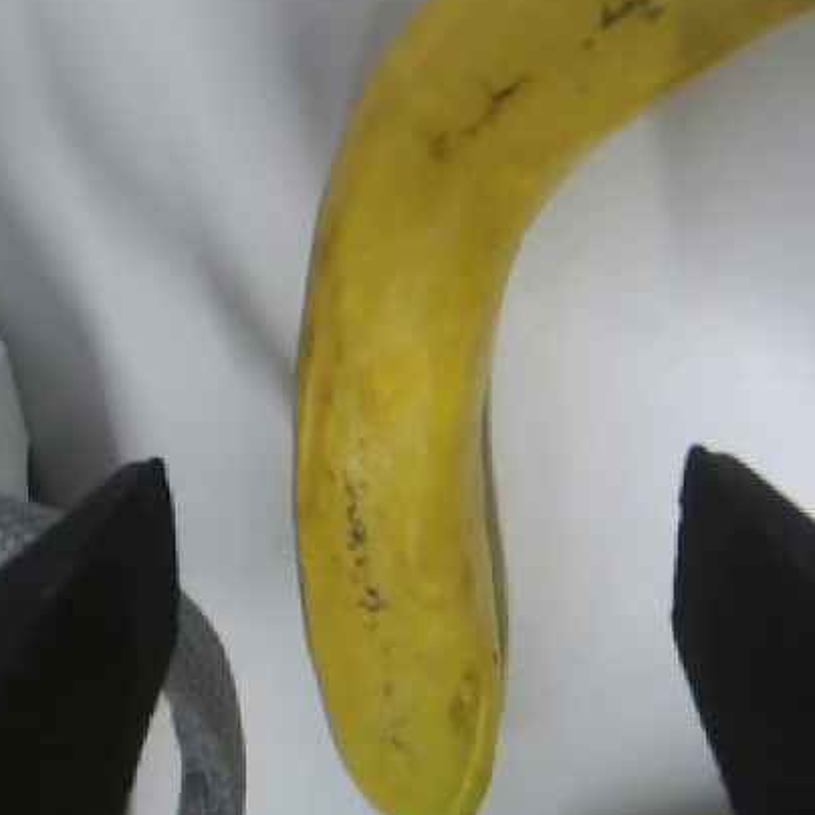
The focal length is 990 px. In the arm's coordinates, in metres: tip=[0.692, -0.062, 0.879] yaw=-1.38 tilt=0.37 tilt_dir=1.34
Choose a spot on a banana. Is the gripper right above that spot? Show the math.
Banana: pixel (448, 380)
Spot straight below the gripper: (547, 348)
Error right in the picture: about -0.010 m
Error up in the picture: about 0.003 m
Picture right, in the arm's axes = (cos(yaw), sin(yaw)) = (cos(-1.38), sin(-1.38)) = (0.190, -0.982)
Picture up, in the arm's axes = (-sin(yaw), cos(yaw)) = (0.982, 0.190)
Move = error right * picture right + error up * picture up = -0.010 * (0.190, -0.982) + 0.003 * (0.982, 0.190) = (0.001, 0.010) m
New position = tip + move = (0.692, -0.062) + (0.001, 0.010) = (0.693, -0.052) m
Distance to move = sqrt(0.001^2 + 0.010^2) = 0.010 m
Lined up (within 0.02 m)? 0.010 < 0.02, so yes
